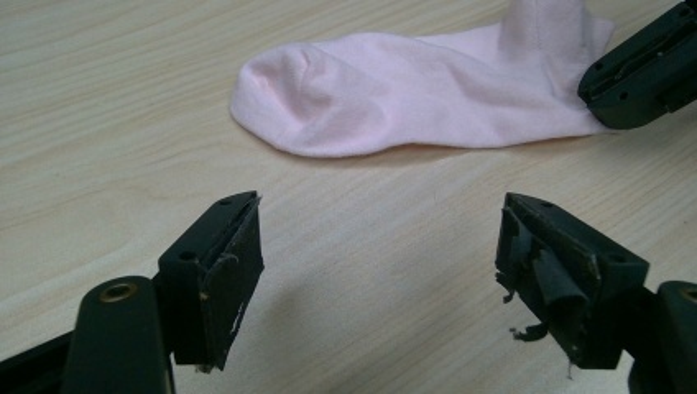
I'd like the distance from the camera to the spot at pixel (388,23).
0.193 meters
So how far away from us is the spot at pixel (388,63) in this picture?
0.168 meters
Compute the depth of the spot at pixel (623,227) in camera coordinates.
0.130 meters
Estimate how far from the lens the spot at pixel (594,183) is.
0.140 meters
